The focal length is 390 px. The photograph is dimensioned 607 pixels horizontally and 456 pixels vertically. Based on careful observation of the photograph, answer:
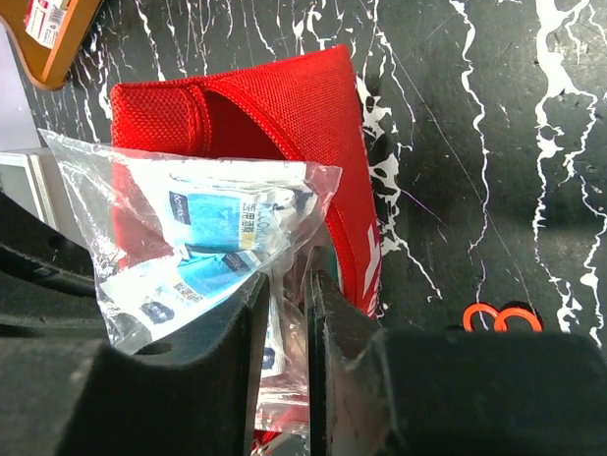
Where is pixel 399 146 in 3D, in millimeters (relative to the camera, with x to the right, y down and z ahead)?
(58, -49, 235)

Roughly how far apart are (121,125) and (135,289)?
6.0 centimetres

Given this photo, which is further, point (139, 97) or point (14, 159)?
point (14, 159)

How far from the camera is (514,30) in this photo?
0.18 m

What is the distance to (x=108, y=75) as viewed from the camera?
431 millimetres

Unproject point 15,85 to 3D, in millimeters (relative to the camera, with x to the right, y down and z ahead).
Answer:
(-458, -227, 615)

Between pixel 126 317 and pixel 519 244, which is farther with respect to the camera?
pixel 519 244

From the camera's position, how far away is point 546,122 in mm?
184

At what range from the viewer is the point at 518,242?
206mm

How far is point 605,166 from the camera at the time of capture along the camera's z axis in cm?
17.3

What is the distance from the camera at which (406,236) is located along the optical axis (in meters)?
0.25

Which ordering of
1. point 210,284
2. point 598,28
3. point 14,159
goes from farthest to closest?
point 14,159 > point 598,28 > point 210,284

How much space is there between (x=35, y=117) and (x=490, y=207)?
0.67 meters

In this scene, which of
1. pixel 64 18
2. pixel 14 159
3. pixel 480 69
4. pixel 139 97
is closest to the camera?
pixel 139 97

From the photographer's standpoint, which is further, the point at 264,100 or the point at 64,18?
the point at 64,18

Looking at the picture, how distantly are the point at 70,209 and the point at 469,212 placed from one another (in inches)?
12.95

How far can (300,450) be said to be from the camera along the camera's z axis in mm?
383

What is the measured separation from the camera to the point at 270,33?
275mm

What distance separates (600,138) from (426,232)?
0.321 ft

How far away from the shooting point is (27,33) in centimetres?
47.0

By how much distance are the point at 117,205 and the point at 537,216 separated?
0.642ft

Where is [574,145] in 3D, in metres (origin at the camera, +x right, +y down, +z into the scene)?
(0.127, -0.039, 0.179)
